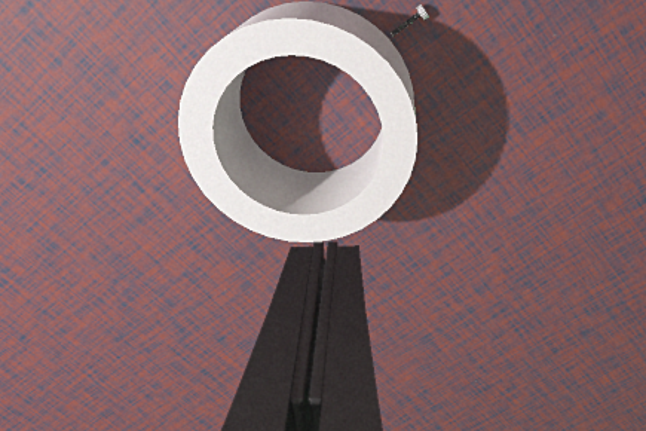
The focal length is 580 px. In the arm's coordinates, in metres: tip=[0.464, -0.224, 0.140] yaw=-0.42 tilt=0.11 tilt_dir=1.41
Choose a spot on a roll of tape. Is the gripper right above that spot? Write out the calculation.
Roll of tape: at (276, 185)
Where the gripper would land: (366, 69)
Error right in the picture: about -0.048 m
Error up in the picture: about -0.065 m
Picture right, in the arm's axes = (cos(yaw), sin(yaw)) = (cos(-0.42), sin(-0.42)) = (0.913, -0.408)
Picture up, in the arm's axes = (-sin(yaw), cos(yaw)) = (0.408, 0.913)
Move = error right * picture right + error up * picture up = -0.048 * (0.913, -0.408) + (-0.065) * (0.408, 0.913) = (-0.070, -0.040) m
Target = tip + move = (0.464, -0.224) + (-0.070, -0.040) = (0.394, -0.264) m
Distance to move = sqrt((-0.070)^2 + (-0.040)^2) = 0.081 m
Lined up (within 0.02 m)? 0.081 >= 0.02, so no
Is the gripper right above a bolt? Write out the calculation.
Bolt: at (412, 20)
Where the gripper would land: (366, 69)
Error right in the picture: about 0.020 m
Error up in the picture: about 0.013 m
Picture right, in the arm's axes = (cos(yaw), sin(yaw)) = (cos(-0.42), sin(-0.42)) = (0.913, -0.408)
Picture up, in the arm's axes = (-sin(yaw), cos(yaw)) = (0.408, 0.913)
Move = error right * picture right + error up * picture up = 0.020 * (0.913, -0.408) + 0.013 * (0.408, 0.913) = (0.024, 0.004) m
Target = tip + move = (0.464, -0.224) + (0.024, 0.004) = (0.488, -0.220) m
Distance to move = sqrt(0.024^2 + 0.004^2) = 0.024 m
Lined up (within 0.02 m)? 0.024 >= 0.02, so no
